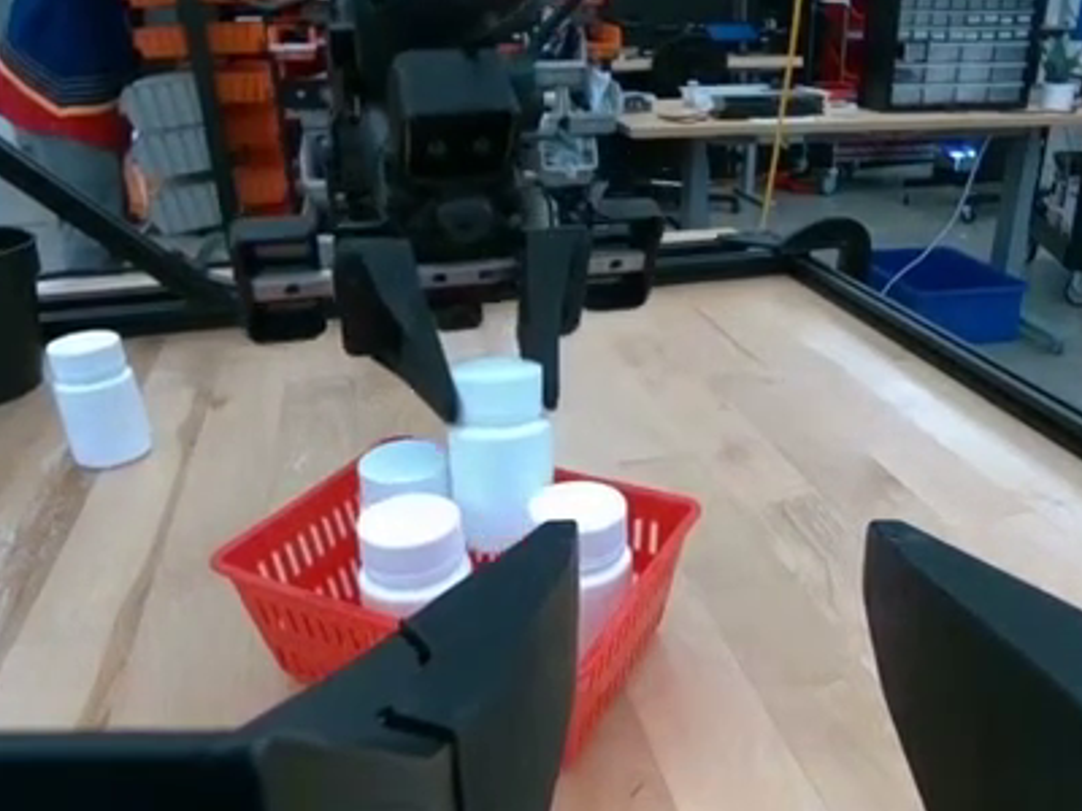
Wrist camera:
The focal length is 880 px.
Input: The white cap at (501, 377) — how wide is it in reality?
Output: 0.031m
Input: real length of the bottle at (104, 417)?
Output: 0.075m
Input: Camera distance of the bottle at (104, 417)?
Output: 0.471m
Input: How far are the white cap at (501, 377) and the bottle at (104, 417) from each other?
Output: 0.282m
